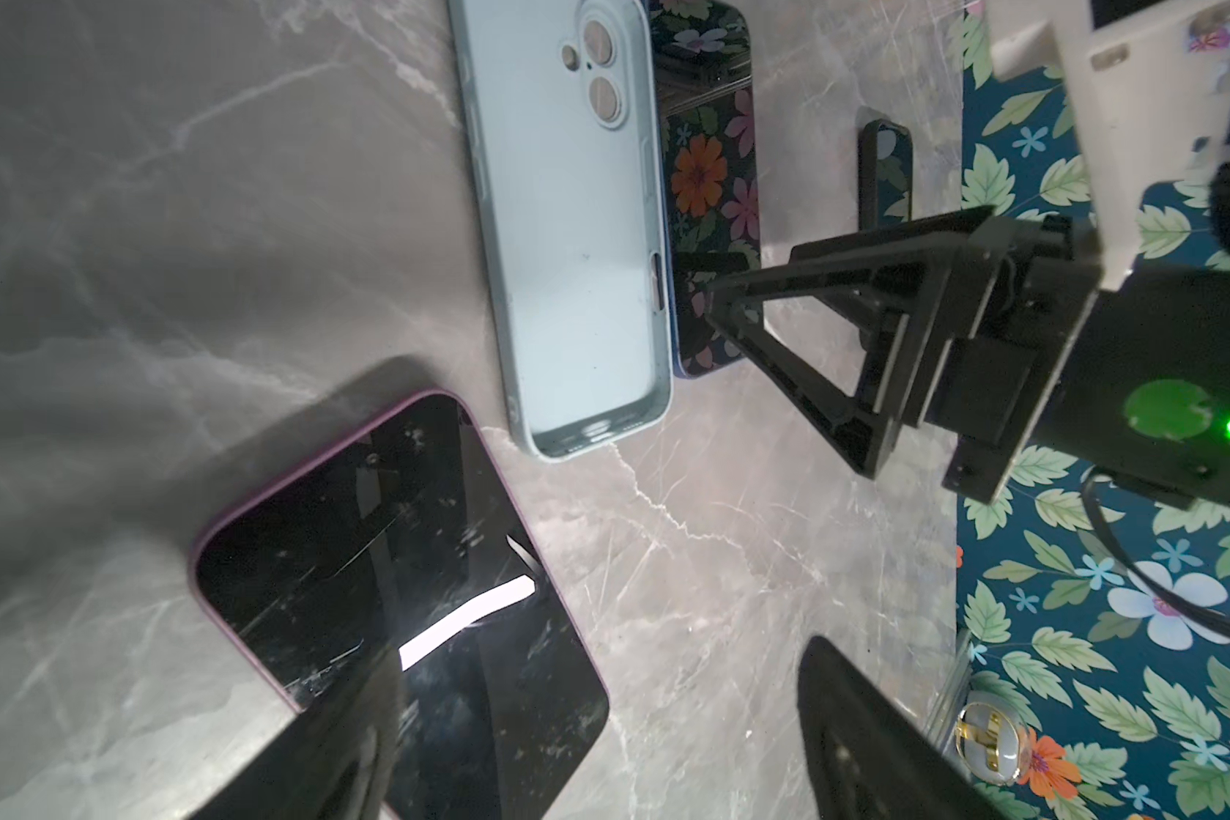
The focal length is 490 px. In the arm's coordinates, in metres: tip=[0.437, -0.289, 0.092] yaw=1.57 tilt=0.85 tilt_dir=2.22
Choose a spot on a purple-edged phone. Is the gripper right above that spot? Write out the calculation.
Purple-edged phone: pixel (387, 572)
Spot straight below the gripper: (449, 574)
Gap right in the image ≈ -0.018 m
Gap up in the image ≈ 0.005 m
Image right, in the arm's axes = (cos(yaw), sin(yaw)) = (cos(1.57), sin(1.57)) = (0.001, 1.000)
Image up, in the arm's axes = (-sin(yaw), cos(yaw)) = (-1.000, 0.001)
Move = gap right * image right + gap up * image up = -0.018 * (0.001, 1.000) + 0.005 * (-1.000, 0.001) = (-0.005, -0.018) m
Goal = tip + move = (0.437, -0.289) + (-0.005, -0.018) = (0.432, -0.307) m
Distance to move = sqrt((-0.005)^2 + (-0.018)^2) = 0.019 m
Lined up (within 0.02 m)? 0.019 < 0.02, so yes
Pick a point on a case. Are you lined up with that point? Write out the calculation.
Case: pixel (571, 208)
Spot straight below the gripper: (449, 574)
Gap right in the image ≈ 0.047 m
Gap up in the image ≈ 0.111 m
Image right, in the arm's axes = (cos(yaw), sin(yaw)) = (cos(1.57), sin(1.57)) = (0.001, 1.000)
Image up, in the arm's axes = (-sin(yaw), cos(yaw)) = (-1.000, 0.001)
Move = gap right * image right + gap up * image up = 0.047 * (0.001, 1.000) + 0.111 * (-1.000, 0.001) = (-0.111, 0.047) m
Goal = tip + move = (0.437, -0.289) + (-0.111, 0.047) = (0.326, -0.242) m
Distance to move = sqrt((-0.111)^2 + 0.047^2) = 0.121 m
Lined up (within 0.02 m)? 0.121 >= 0.02, so no
